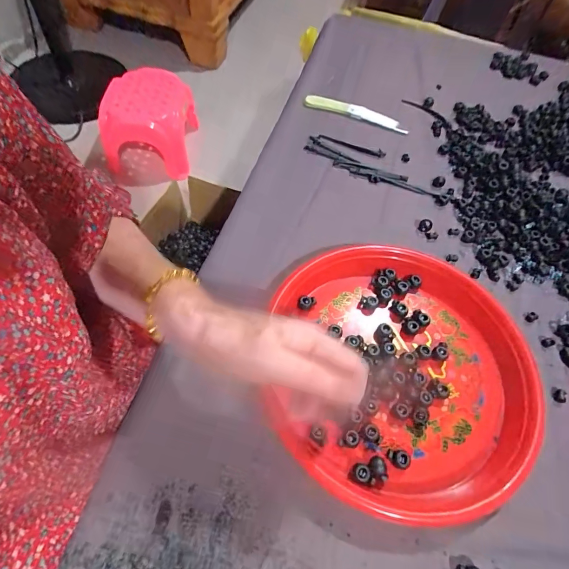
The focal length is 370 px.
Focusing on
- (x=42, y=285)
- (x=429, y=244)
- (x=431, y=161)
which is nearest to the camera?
(x=42, y=285)

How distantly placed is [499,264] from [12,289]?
473mm

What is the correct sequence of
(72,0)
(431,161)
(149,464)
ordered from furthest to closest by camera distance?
1. (72,0)
2. (431,161)
3. (149,464)

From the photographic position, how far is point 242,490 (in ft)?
0.98

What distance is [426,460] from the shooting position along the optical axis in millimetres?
318

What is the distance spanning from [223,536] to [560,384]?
346 millimetres

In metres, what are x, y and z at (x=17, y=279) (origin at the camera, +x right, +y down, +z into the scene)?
(-0.147, -0.003, 0.204)

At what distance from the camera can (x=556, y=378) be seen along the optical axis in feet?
1.22

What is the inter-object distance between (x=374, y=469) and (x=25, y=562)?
0.25 meters

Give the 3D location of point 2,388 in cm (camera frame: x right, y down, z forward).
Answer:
(-15.0, 5.5, 19.7)

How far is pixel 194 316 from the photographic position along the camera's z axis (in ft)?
0.83

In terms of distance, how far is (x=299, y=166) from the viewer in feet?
1.73

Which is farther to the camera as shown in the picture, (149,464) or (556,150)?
(556,150)

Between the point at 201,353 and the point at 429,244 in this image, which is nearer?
the point at 201,353

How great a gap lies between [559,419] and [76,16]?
2.11 metres

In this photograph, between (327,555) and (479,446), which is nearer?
(327,555)

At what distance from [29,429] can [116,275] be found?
0.398 feet

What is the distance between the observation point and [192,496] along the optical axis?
0.29 metres

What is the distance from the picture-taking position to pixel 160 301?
269 mm

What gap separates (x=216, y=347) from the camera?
24.4 cm

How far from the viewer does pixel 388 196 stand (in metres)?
0.49

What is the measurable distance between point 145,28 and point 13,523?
1.89m

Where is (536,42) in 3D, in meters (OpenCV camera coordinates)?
(0.597, -0.574, 0.879)
